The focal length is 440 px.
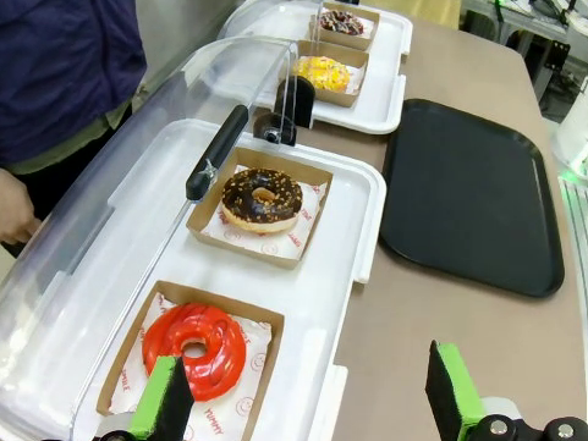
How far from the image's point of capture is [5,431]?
0.990 feet

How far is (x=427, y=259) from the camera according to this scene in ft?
1.666

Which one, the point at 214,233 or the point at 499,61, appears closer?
the point at 214,233

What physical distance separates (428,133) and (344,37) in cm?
27.5

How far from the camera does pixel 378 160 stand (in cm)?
61.5

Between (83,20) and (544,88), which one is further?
(544,88)

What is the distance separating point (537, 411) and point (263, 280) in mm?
332

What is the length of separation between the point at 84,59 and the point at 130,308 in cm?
32.1

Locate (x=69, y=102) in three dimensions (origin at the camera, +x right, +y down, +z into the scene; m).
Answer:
(-0.287, -0.154, 0.506)

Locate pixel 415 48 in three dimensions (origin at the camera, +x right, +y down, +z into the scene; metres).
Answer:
(0.259, -0.365, 0.870)

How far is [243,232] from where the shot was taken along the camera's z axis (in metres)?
0.491

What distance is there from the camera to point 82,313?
1.347 ft

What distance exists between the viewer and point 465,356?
1.418 feet

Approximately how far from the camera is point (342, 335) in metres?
0.436

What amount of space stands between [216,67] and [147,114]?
19.3 centimetres

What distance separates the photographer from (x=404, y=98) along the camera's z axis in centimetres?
73.5

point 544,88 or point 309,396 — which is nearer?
point 309,396
